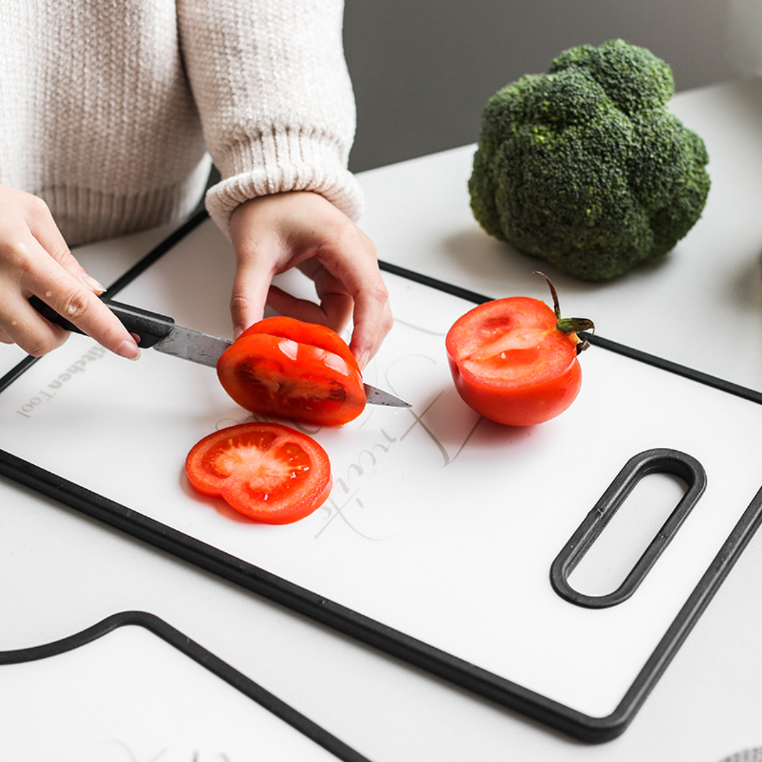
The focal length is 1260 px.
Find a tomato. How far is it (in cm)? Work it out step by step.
Pixel: (516, 360)
Edges: (447, 336), (580, 383)
Size in the image = √((580 - 447)² + (383 - 336)²) = 141 px
Physical size ≈ 7.0 cm
Depth = focal length × physical size / size in the image = 1260 × 7.0 / 141 = 62.6 cm
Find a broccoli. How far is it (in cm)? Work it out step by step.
Pixel: (590, 163)
Edges: (471, 207), (685, 129)
Size in the image = √((685 - 471)² + (207 - 129)²) = 228 px
Physical size ≈ 13.1 cm
Depth = focal length × physical size / size in the image = 1260 × 13.1 / 228 = 72.4 cm
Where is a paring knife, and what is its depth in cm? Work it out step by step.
Pixel: (181, 339)
Edges: (29, 300), (410, 406)
Size in the image = √((410 - 29)² + (406 - 300)²) = 395 px
Physical size ≈ 20.1 cm
Depth = focal length × physical size / size in the image = 1260 × 20.1 / 395 = 64.1 cm
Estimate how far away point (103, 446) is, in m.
0.64
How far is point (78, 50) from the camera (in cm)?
71.9
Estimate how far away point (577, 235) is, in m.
0.72
